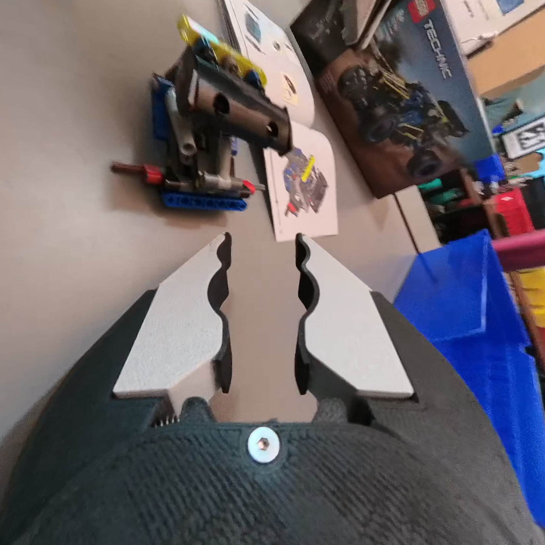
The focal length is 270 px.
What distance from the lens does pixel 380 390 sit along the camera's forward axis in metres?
0.065

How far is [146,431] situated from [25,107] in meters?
0.159

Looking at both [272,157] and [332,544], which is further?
[272,157]

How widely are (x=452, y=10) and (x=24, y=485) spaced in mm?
539

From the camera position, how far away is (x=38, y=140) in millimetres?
121

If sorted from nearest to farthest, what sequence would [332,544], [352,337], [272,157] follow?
[332,544] < [352,337] < [272,157]

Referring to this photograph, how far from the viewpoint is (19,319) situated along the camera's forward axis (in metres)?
0.106

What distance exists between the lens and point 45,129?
12.3 centimetres

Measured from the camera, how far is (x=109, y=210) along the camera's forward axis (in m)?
0.138

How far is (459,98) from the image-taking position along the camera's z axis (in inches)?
11.43

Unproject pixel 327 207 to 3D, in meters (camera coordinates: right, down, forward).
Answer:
(0.058, -0.071, 0.285)

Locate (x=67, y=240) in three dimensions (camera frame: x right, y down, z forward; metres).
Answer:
(-0.098, -0.015, 0.122)

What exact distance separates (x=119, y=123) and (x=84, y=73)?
30 mm

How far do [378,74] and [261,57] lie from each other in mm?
152

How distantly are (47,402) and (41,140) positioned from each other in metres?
0.119

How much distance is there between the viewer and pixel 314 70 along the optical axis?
0.333 m

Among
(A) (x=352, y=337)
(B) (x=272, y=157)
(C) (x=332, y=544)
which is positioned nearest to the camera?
(C) (x=332, y=544)

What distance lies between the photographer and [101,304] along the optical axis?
0.128 metres

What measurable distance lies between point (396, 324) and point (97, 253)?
0.136 meters

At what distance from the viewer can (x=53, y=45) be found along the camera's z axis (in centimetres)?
13.1

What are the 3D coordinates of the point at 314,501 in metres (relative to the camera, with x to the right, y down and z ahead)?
(0.007, 0.037, 0.045)

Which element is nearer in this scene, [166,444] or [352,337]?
[166,444]

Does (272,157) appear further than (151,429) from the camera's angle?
Yes
